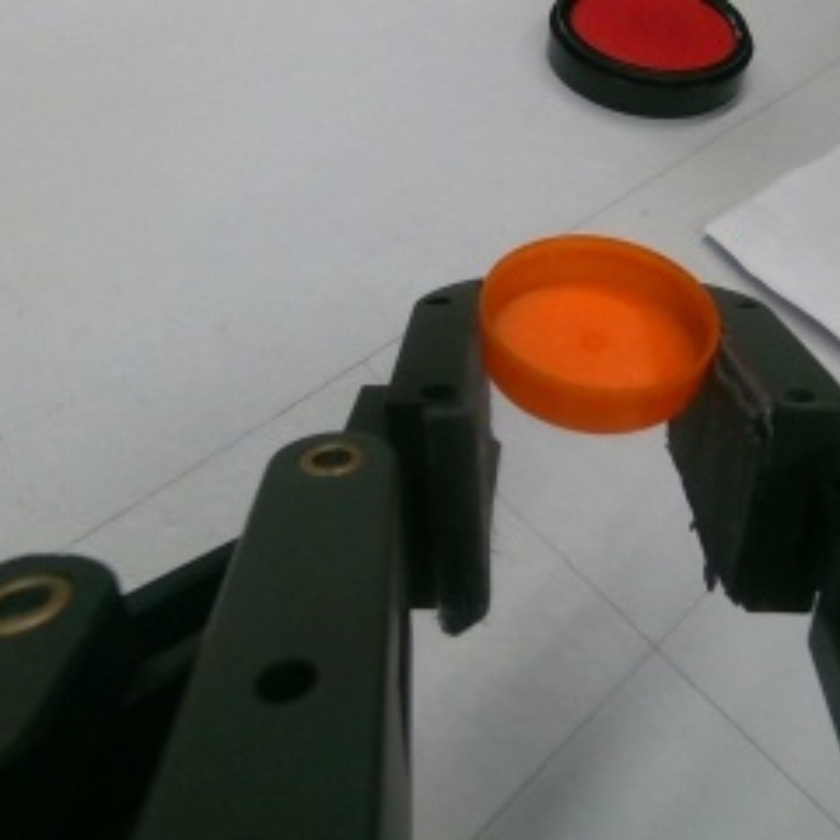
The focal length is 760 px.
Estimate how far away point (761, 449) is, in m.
0.08
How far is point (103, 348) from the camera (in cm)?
17.7
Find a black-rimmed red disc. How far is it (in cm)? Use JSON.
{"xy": [652, 57], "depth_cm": 24.3}
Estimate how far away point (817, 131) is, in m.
0.25
